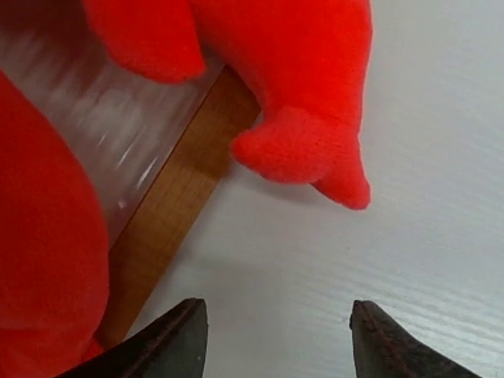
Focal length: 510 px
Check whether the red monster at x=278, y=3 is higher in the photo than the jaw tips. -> yes
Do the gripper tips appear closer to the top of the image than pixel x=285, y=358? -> yes
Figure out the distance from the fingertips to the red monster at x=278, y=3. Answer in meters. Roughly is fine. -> 0.09 m
